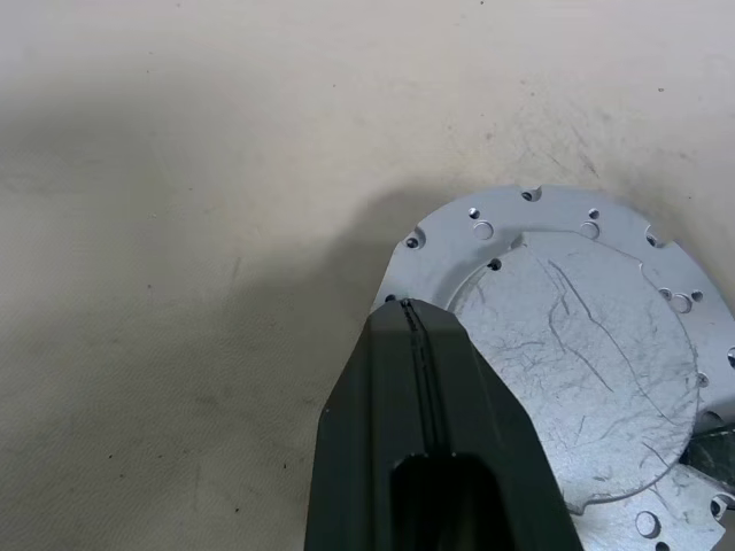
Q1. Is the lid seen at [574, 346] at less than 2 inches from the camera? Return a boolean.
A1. false

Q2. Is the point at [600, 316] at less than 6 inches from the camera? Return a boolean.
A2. true

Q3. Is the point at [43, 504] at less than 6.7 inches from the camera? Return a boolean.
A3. true

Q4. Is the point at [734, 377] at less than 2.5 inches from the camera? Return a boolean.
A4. false

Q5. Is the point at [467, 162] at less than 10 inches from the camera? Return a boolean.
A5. true

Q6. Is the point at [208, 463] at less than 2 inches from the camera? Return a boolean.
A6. false

